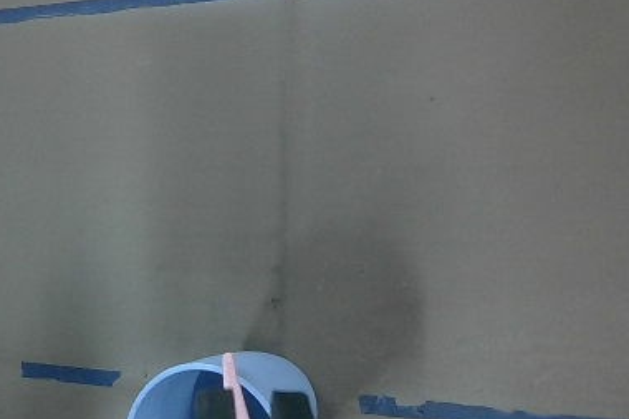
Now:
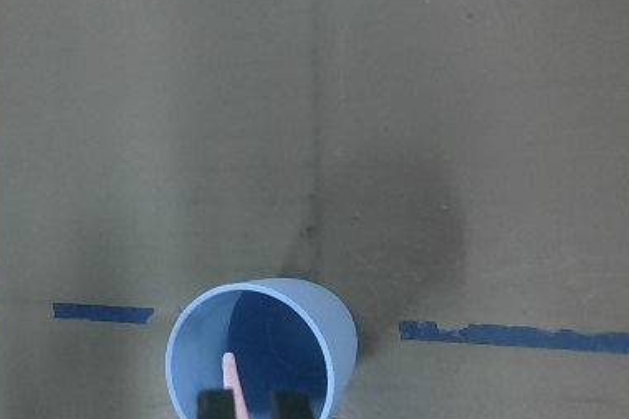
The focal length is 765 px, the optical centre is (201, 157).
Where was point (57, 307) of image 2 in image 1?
[25, 366]
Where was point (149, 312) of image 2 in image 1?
[116, 375]
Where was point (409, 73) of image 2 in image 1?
[373, 152]
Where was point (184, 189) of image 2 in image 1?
[153, 255]
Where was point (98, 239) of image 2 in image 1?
[68, 300]
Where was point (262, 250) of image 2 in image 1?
[227, 319]
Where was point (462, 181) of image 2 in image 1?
[422, 259]
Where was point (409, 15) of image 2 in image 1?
[374, 95]
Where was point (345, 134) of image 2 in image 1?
[310, 208]
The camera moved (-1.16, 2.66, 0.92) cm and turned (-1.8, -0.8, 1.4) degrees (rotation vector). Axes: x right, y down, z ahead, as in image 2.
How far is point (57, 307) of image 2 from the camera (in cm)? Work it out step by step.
Match in image 1: (25, 366)
Lens distortion: small
Corrected for the turn = (25, 366) rotated by (1.8, 0.8, -1.4) degrees = (42, 344)
Disparity in y = 344 - 307 = 37 px
Pixels from centre = 344 - 157 = 187 px
Depth = (focal length * move down - pixels from centre * move ahead) / disparity = (765 * 2.66 - 187 * 0.92) / 37 = (2034.9 - 172.04) / 37 = 1862.86 / 37 = 50.3 cm
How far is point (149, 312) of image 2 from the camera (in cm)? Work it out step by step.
Match in image 1: (116, 375)
Lens distortion: small
Corrected for the turn = (116, 375) rotated by (1.8, 0.8, -1.4) degrees = (132, 351)
Disparity in y = 351 - 312 = 39 px
Pixels from centre = 351 - 157 = 194 px
Depth = (focal length * move down - pixels from centre * move ahead) / disparity = (765 * 2.66 - 194 * 0.92) / 39 = (2034.9 - 178.48) / 39 = 1856.42 / 39 = 47.6 cm
